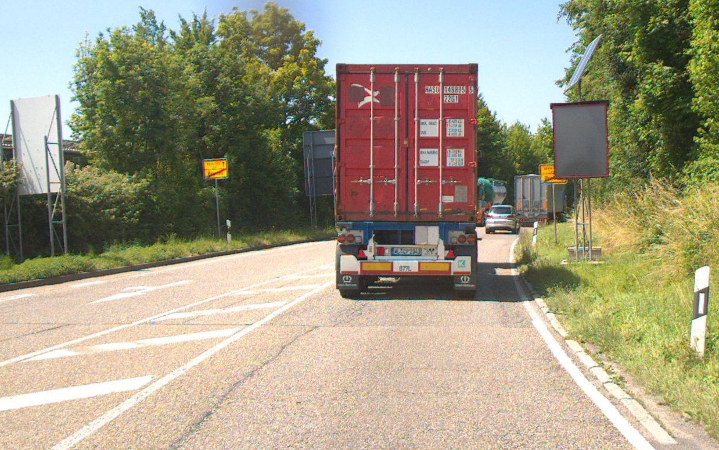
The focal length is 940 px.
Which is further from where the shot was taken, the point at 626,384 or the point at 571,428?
the point at 626,384

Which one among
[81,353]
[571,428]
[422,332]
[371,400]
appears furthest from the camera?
[422,332]

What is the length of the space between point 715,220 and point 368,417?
11.6m

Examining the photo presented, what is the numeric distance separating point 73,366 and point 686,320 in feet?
21.4

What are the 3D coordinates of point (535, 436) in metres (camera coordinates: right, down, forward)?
(1.16, 1.33, 6.14)

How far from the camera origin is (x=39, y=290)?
18100mm

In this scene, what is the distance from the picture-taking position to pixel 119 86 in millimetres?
34145

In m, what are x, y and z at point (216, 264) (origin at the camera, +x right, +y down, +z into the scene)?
(-3.93, 1.03, 26.41)

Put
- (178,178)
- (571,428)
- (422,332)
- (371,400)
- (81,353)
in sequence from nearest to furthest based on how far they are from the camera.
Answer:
(571,428) < (371,400) < (81,353) < (422,332) < (178,178)

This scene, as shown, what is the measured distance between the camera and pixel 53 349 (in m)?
10.5

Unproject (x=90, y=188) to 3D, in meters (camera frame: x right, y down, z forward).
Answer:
(-7.96, -1.04, 28.68)

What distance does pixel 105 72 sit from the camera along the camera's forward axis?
34.4m

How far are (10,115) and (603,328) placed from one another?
1838cm

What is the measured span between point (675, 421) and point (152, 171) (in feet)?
107

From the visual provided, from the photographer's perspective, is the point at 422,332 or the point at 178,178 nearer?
the point at 422,332

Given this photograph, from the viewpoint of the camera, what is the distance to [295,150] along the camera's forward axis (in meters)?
57.3

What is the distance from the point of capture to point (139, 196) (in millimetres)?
32993

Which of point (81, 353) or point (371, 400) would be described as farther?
point (81, 353)

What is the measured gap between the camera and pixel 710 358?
318 inches

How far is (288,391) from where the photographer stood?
798cm

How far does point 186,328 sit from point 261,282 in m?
7.14

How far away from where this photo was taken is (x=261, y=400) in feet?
24.8

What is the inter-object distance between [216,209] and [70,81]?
30.6 ft
